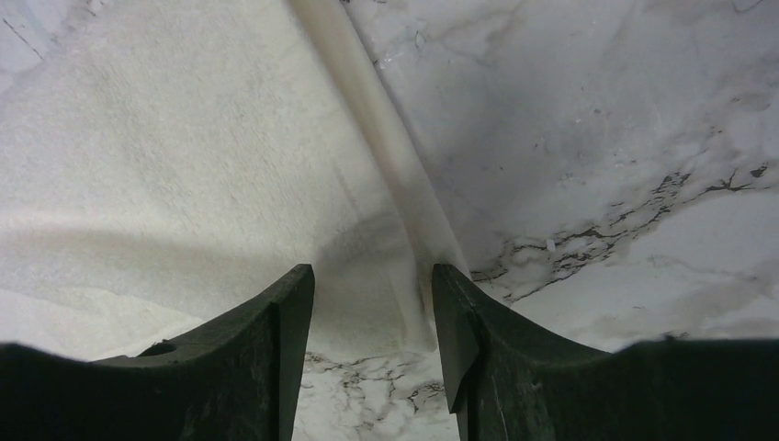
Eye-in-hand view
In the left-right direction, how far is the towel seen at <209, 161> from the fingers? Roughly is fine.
left: 67 mm
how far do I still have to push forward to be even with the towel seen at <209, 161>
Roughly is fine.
~42 mm
